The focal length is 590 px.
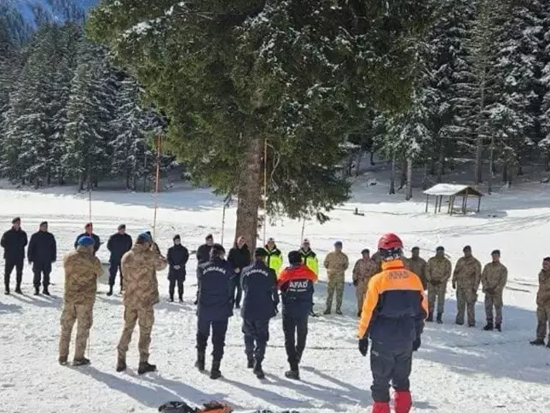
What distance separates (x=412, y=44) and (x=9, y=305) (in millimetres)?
11460

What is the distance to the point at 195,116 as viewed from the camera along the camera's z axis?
1580cm

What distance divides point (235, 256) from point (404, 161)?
127ft

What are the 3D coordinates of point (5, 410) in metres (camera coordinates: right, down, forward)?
(-3.27, 2.47, 7.19)

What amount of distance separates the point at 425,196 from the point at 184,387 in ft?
128

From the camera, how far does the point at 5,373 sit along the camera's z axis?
8.72 metres

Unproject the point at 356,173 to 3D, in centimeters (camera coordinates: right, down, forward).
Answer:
(735, -299, 5380)

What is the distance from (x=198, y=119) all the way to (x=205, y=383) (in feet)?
28.2

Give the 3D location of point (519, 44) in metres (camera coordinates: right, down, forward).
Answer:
(18.96, -12.57, 46.32)

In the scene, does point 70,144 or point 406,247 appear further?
point 70,144

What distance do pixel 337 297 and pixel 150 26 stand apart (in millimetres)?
8475

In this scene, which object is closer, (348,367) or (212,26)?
(348,367)

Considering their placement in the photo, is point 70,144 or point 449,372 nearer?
point 449,372

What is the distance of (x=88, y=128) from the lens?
178 ft

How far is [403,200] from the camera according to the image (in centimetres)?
4496

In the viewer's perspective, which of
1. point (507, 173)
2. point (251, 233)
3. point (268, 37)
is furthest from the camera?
point (507, 173)

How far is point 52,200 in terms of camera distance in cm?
4604

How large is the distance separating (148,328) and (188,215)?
29.6 m

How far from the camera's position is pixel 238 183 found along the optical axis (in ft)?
55.3

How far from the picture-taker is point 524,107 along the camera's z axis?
148 ft

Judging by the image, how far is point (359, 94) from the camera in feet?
49.1

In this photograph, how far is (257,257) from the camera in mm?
9575

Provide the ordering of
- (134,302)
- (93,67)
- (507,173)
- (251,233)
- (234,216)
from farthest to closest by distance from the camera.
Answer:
(93,67) > (507,173) > (234,216) > (251,233) > (134,302)
